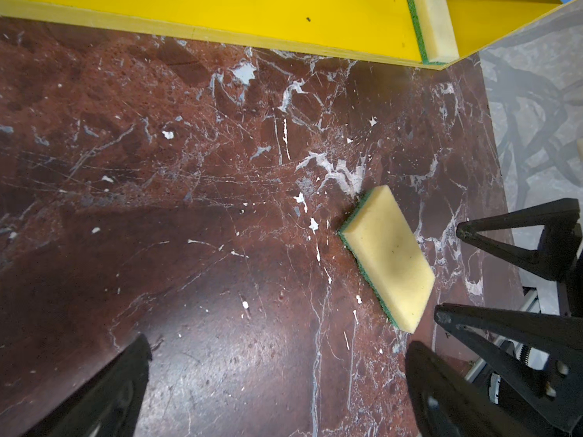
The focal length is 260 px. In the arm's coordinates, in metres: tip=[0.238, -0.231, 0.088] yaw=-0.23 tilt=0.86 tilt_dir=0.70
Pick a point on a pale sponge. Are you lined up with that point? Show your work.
Pale sponge: at (377, 235)
Going straight down, the gripper lands at: (198, 319)
Offset right in the image ~ 0.152 m
Offset up in the image ~ 0.053 m
Image right, in the arm's axes = (cos(yaw), sin(yaw)) = (cos(-0.23), sin(-0.23)) = (0.974, -0.228)
Image up, in the arm's axes = (-sin(yaw), cos(yaw)) = (0.228, 0.974)
Move = offset right * image right + offset up * image up = 0.152 * (0.974, -0.228) + 0.053 * (0.228, 0.974) = (0.160, 0.017) m
Goal = tip + move = (0.238, -0.231) + (0.160, 0.017) = (0.398, -0.214) m
Distance to move = sqrt(0.160**2 + 0.017**2) = 0.161 m
Lined up (within 0.02 m)? 0.161 >= 0.02, so no
